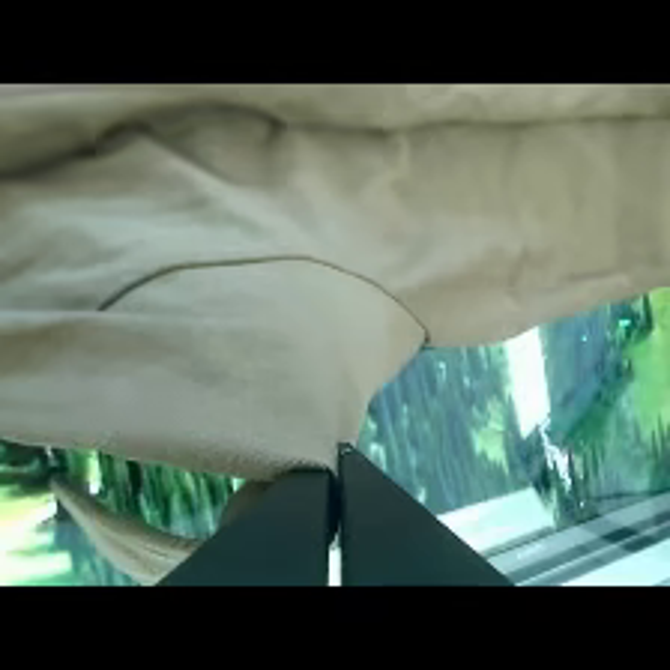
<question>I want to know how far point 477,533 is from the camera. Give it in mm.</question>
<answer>428</answer>
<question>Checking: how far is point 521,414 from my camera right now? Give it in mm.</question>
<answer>450</answer>
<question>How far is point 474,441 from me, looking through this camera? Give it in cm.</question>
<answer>43.2</answer>
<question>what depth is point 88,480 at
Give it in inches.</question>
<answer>12.8</answer>
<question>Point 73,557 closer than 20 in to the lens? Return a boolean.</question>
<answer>True</answer>
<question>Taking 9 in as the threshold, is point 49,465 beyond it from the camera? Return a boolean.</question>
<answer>True</answer>
